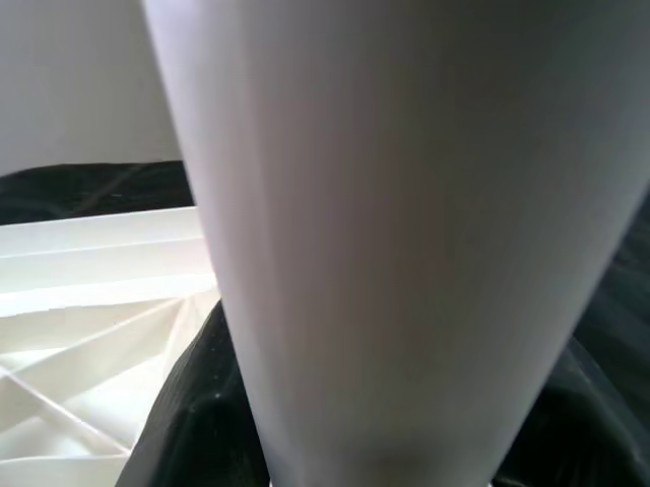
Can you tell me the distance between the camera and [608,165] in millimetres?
44

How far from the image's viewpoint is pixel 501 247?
0.153 ft

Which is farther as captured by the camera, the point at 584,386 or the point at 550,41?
the point at 584,386

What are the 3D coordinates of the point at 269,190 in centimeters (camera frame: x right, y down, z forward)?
(-0.6, -0.6, 4.6)

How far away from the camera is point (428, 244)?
4.6cm

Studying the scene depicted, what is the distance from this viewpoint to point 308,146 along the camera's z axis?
43 mm

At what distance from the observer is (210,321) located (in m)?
0.071

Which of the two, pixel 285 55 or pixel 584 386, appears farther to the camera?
pixel 584 386

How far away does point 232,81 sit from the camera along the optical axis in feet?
0.139

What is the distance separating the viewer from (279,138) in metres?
0.043

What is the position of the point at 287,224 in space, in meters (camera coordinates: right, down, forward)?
(-0.004, -0.002, 0.048)

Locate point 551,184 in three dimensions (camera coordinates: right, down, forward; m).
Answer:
(0.024, -0.006, 0.044)

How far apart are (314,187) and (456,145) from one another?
0.60 inches

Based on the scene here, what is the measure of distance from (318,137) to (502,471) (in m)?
0.058

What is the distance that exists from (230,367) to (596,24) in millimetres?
60

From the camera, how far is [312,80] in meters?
0.039

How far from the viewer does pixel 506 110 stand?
39 millimetres

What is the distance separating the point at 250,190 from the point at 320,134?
0.45 inches

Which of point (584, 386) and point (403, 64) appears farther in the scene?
point (584, 386)

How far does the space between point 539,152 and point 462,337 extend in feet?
0.081
